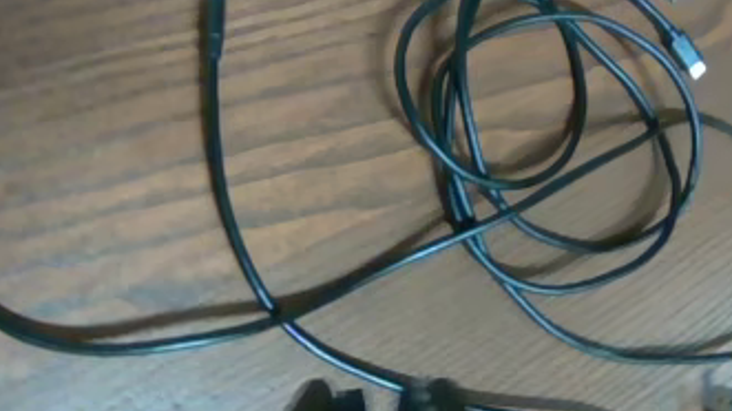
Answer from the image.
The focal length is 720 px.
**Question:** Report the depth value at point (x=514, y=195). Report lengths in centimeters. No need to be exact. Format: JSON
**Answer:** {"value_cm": 32}

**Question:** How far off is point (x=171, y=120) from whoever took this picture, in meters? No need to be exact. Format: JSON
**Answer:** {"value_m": 0.26}

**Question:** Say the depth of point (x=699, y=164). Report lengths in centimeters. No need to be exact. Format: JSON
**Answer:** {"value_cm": 36}

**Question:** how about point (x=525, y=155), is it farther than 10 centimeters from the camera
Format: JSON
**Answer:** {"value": true}

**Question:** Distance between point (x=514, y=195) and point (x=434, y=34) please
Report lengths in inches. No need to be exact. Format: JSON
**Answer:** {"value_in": 3}

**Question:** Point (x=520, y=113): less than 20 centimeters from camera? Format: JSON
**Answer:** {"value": false}

